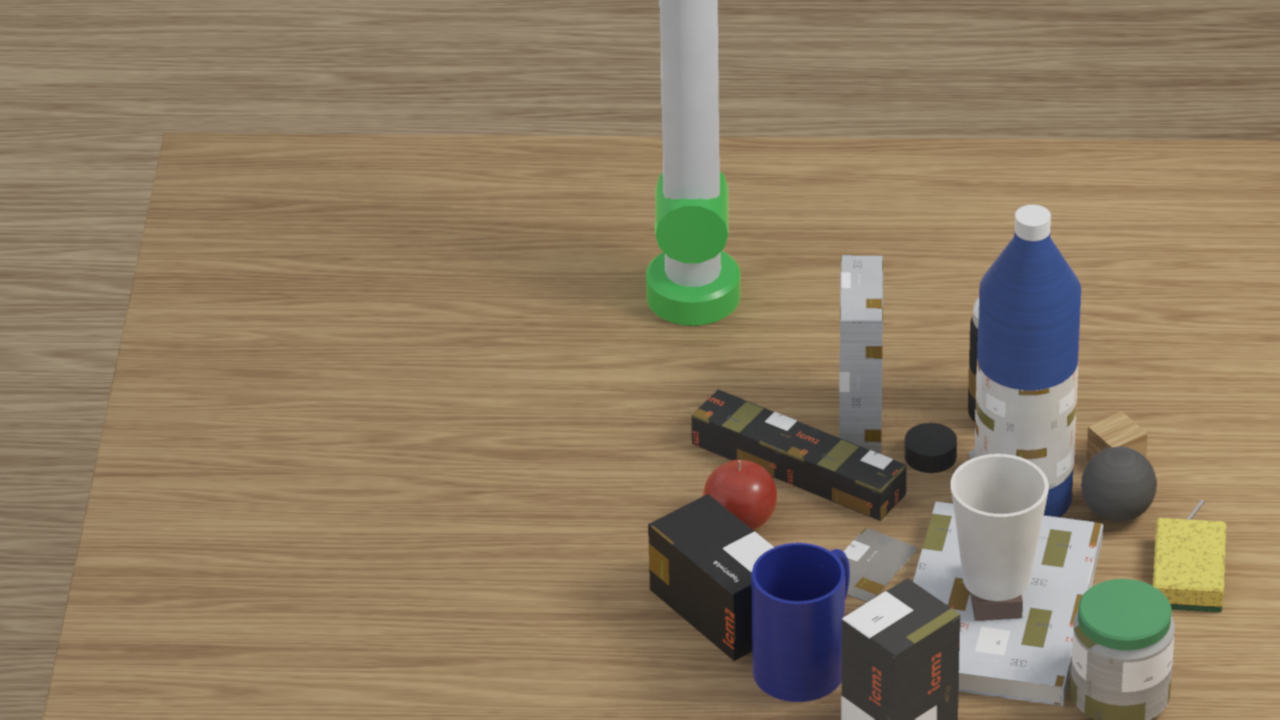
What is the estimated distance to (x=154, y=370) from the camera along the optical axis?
4.432 meters

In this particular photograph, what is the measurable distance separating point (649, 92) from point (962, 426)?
1.784 m

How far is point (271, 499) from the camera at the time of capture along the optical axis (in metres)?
4.283

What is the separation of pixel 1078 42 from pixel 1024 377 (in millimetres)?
2056

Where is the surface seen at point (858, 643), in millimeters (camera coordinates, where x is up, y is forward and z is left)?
(-234, 3945, -180)

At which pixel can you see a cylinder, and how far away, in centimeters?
(930, 448), 428.7 centimeters

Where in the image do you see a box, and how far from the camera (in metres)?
(800, 454), 4.259 metres

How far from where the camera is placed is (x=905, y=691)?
3.946 meters

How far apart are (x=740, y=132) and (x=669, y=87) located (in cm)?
166.3

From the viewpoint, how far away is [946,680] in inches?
156.75

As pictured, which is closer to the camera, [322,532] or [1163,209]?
[322,532]

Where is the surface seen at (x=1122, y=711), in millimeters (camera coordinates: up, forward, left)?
(-295, 4007, -404)

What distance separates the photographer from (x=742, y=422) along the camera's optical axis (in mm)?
4296

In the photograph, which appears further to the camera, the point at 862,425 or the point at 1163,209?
the point at 1163,209

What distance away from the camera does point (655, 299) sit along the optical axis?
14.650ft

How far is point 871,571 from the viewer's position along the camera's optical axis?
4.186 metres

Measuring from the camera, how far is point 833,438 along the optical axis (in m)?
4.276

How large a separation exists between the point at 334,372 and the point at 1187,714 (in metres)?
0.889
